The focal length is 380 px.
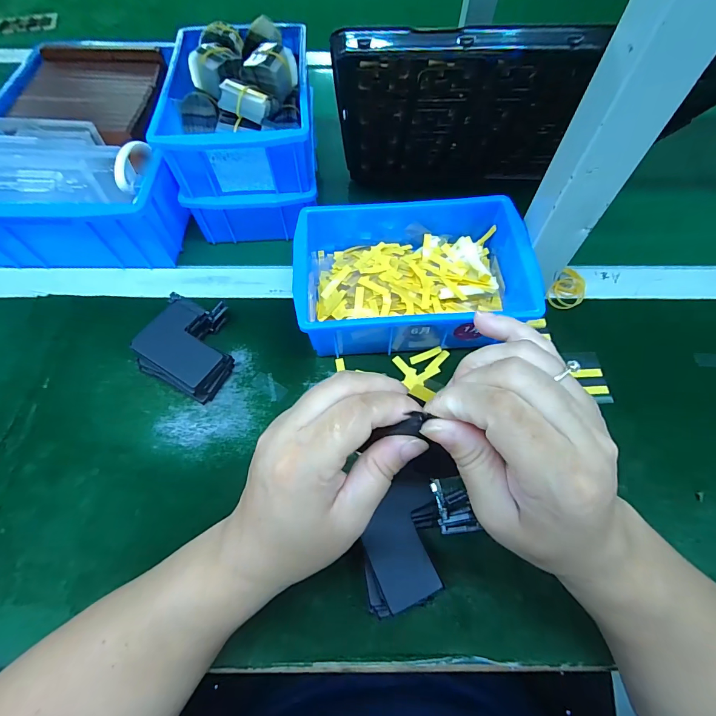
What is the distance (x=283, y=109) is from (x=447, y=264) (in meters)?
0.21

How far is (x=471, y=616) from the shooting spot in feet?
0.83

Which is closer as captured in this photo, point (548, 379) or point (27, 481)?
point (548, 379)

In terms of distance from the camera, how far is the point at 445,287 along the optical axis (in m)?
0.35

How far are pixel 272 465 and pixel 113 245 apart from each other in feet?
1.10

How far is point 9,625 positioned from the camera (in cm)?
25.6

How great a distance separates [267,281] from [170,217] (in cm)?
11.8

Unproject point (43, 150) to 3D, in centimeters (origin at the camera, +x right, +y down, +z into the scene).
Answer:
(-30.9, -20.4, 37.9)

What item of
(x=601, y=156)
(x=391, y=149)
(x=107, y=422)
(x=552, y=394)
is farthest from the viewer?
(x=391, y=149)

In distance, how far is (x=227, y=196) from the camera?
1.207 feet

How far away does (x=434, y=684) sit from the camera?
31.8 centimetres

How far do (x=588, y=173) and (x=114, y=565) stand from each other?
43.2 cm

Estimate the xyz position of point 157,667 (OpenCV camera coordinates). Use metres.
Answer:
(-0.094, 0.147, 0.179)

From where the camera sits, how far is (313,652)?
0.24 meters

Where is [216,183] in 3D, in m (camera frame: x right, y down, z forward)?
(-0.131, -0.162, 0.356)

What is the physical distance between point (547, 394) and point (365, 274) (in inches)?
9.41

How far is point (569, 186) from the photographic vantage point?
0.881 ft

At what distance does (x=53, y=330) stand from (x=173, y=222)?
0.15 meters

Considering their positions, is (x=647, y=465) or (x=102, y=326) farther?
(x=102, y=326)

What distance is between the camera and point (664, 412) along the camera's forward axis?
32.9 centimetres

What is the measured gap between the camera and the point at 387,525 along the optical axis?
245 mm

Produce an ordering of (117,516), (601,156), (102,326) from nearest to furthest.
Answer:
(601,156), (117,516), (102,326)

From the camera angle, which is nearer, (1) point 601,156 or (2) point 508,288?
(1) point 601,156
